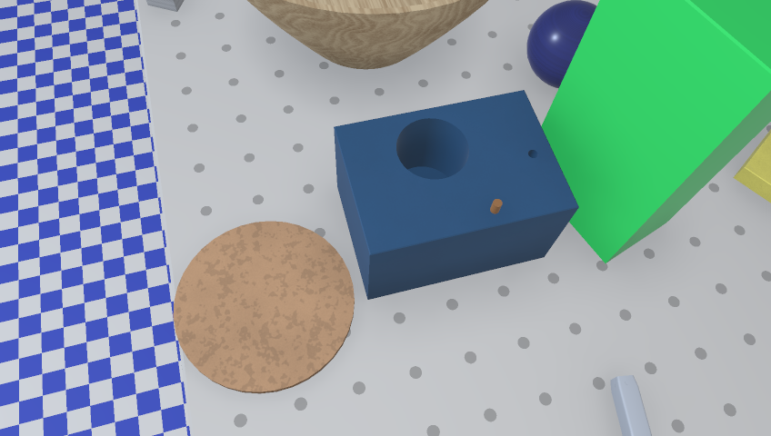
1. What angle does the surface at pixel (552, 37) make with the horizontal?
51 deg
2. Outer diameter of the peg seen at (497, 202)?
0.5cm
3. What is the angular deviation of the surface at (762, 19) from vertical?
90 deg
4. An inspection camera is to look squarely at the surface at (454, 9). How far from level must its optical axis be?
20 deg
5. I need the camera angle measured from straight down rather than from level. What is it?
27 deg
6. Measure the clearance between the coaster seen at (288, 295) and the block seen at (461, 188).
0.6cm
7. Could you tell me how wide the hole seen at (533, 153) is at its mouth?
0.5cm
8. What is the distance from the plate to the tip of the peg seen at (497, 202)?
0.7cm
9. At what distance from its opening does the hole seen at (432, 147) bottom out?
4.9cm
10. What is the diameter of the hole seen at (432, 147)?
3.8cm
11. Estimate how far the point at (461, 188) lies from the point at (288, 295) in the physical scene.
11.4cm
